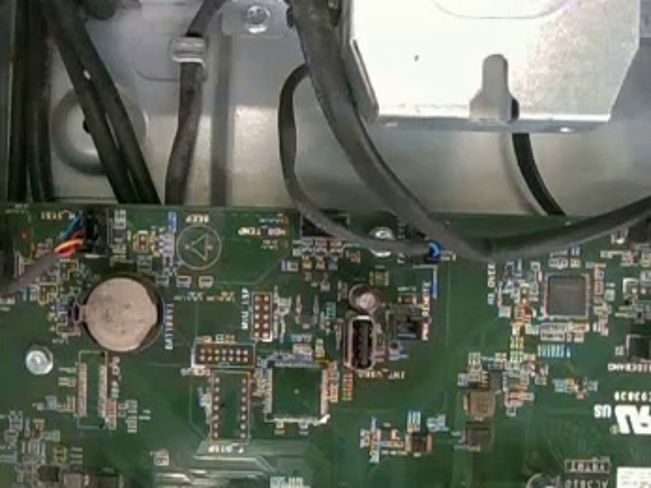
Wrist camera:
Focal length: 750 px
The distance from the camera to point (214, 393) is 20.4 centimetres.
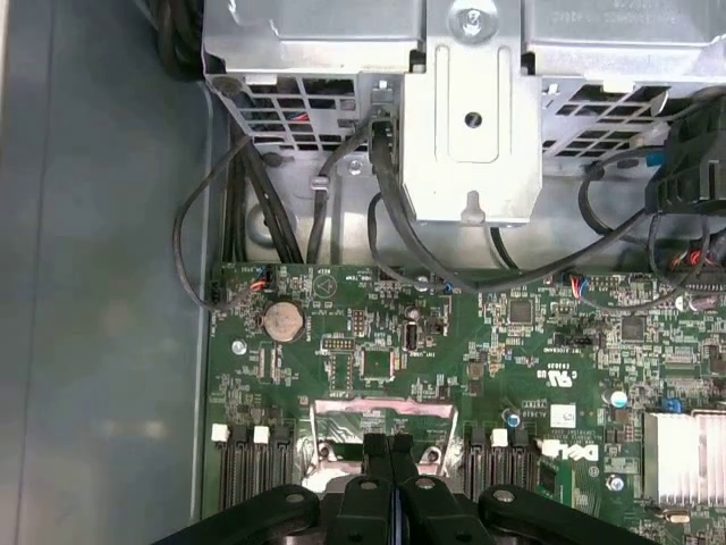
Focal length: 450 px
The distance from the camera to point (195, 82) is 21.6 centimetres.
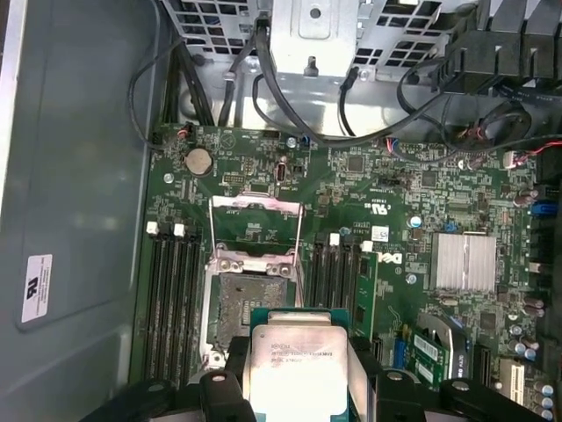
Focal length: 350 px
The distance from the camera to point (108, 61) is 20.8 centimetres.
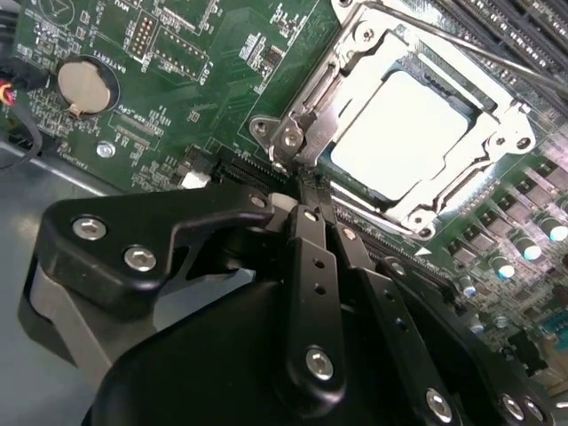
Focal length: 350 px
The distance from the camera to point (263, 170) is 15.7 centimetres.
